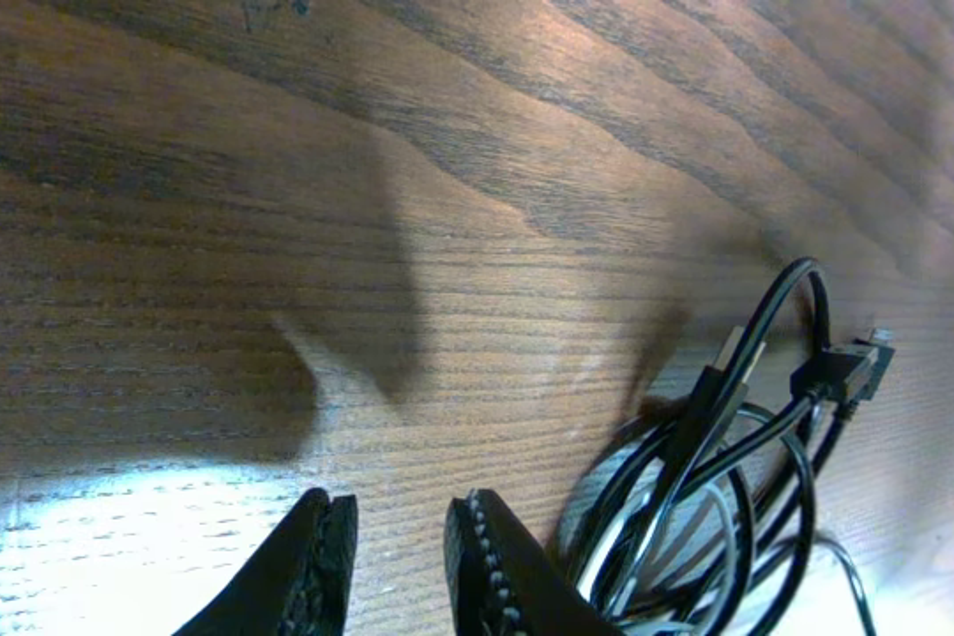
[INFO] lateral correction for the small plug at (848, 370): Right: 13.1 centimetres.
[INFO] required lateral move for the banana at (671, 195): Not in frame.
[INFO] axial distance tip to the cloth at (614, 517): Cloth not found.
